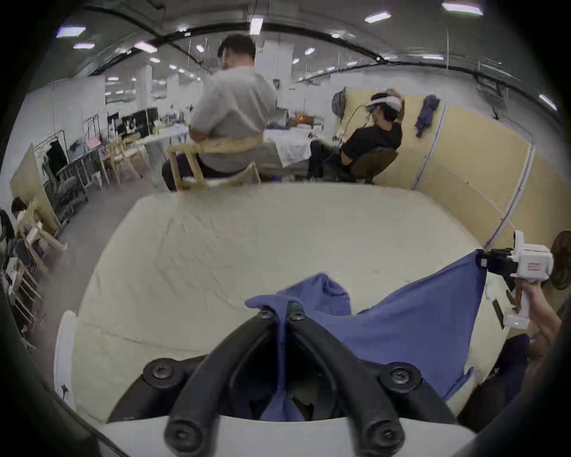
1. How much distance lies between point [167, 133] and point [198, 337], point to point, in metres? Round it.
approximately 1.31 metres
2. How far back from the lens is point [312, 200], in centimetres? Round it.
approximately 74 centimetres
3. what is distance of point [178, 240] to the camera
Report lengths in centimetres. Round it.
approximately 49 centimetres
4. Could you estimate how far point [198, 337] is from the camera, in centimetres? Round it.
approximately 29 centimetres
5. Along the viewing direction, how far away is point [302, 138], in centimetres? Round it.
approximately 175 centimetres
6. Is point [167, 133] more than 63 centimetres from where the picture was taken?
yep
